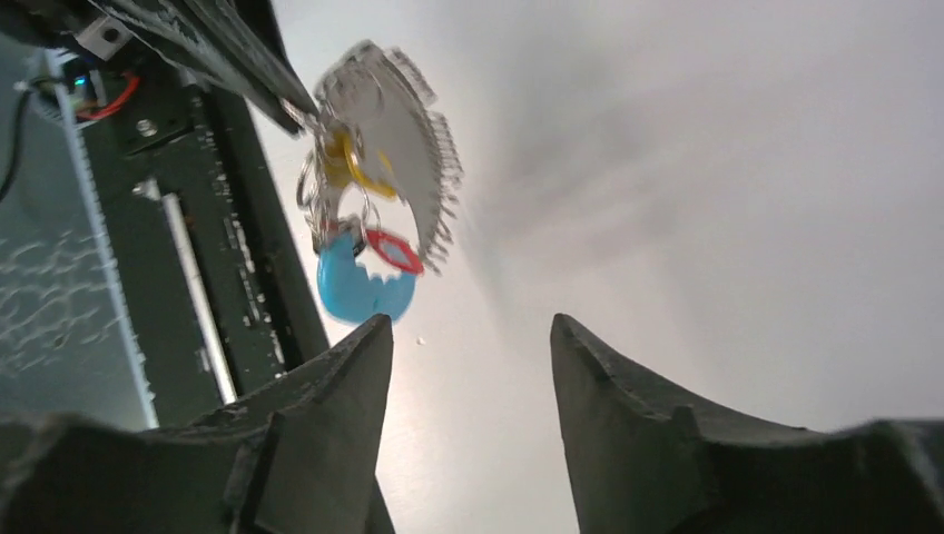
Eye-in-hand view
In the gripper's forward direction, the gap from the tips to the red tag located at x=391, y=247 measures 2.2 in.
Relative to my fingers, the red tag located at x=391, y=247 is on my left.
